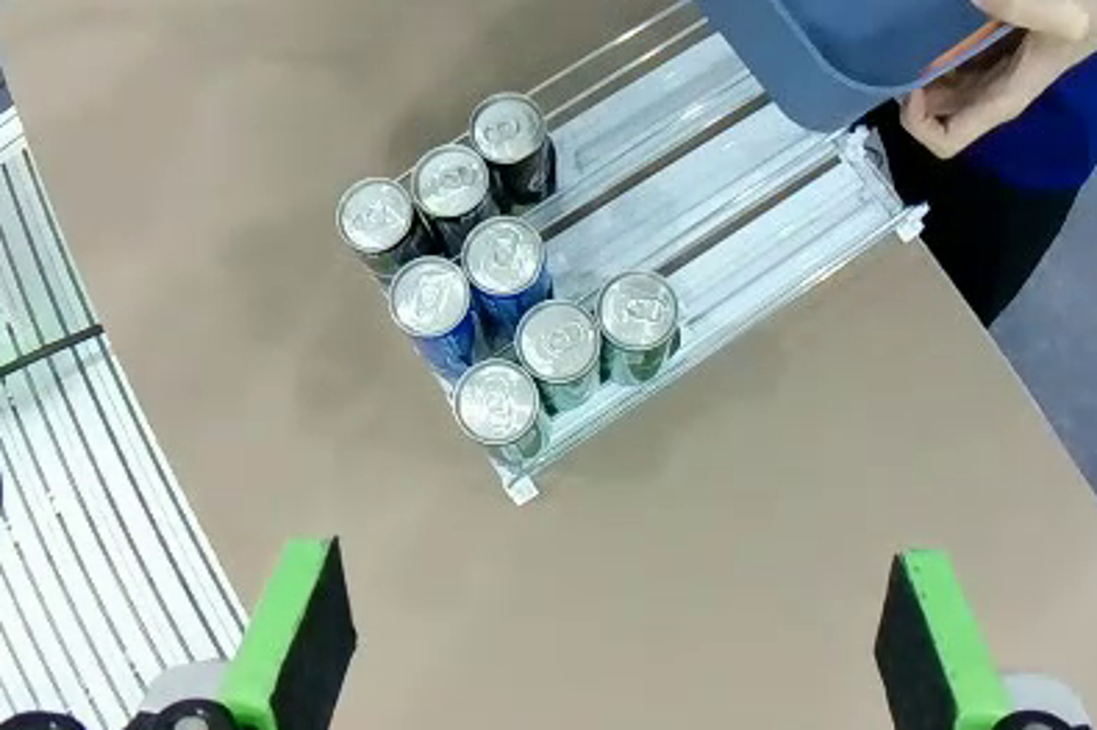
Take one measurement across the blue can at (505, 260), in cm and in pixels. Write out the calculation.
Actual size ≈ 6.1 cm
Edge pixels: (492, 221), (523, 314)
Size in the image = √((523 − 492)² + (314 − 221)²) = 98 px
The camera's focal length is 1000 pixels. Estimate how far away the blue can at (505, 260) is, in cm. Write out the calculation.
Depth = focal length × actual size / size in the image = 1000 × 6.1 / 98 = 62.2 cm
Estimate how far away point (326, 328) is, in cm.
75.7
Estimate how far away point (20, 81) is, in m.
0.819
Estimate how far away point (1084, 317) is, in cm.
167.1
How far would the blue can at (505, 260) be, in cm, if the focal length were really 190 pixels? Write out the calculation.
Depth = focal length × actual size / size in the image = 190 × 6.1 / 98 = 11.8 cm
